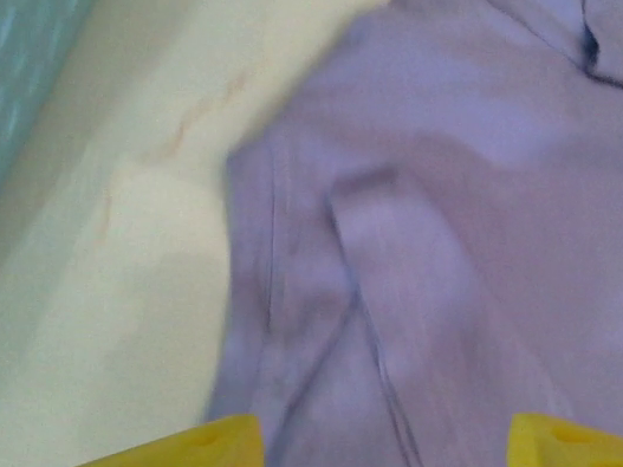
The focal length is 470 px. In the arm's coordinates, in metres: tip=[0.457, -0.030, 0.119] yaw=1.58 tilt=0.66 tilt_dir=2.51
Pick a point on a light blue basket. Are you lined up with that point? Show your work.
Light blue basket: pixel (41, 13)
Spot straight below the gripper: (281, 369)
Error right in the picture ≈ -0.072 m
Error up in the picture ≈ 0.105 m
Picture right, in the arm's axes = (cos(yaw), sin(yaw)) = (cos(1.58), sin(1.58)) = (-0.009, 1.000)
Picture up, in the arm's axes = (-sin(yaw), cos(yaw)) = (-1.000, -0.009)
Move = error right · picture right + error up · picture up = -0.072 · (-0.009, 1.000) + 0.105 · (-1.000, -0.009) = (-0.104, -0.073) m
Goal = tip + move = (0.457, -0.030) + (-0.104, -0.073) = (0.353, -0.103) m
Length of the move = √((-0.104)² + (-0.073)²) = 0.127 m
Lined up (within 0.02 m)? 0.127 ≥ 0.02, so no
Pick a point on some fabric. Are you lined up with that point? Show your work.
Fabric: pixel (493, 214)
Spot straight below the gripper: (281, 369)
Error right in the picture ≈ 0.102 m
Error up in the picture ≈ 0.066 m
Picture right, in the arm's axes = (cos(yaw), sin(yaw)) = (cos(1.58), sin(1.58)) = (-0.009, 1.000)
Picture up, in the arm's axes = (-sin(yaw), cos(yaw)) = (-1.000, -0.009)
Move = error right · picture right + error up · picture up = 0.102 · (-0.009, 1.000) + 0.066 · (-1.000, -0.009) = (-0.067, 0.101) m
Goal = tip + move = (0.457, -0.030) + (-0.067, 0.101) = (0.390, 0.071) m
Length of the move = √((-0.067)² + 0.101²) = 0.121 m
Lined up (within 0.02 m)? 0.121 ≥ 0.02, so no
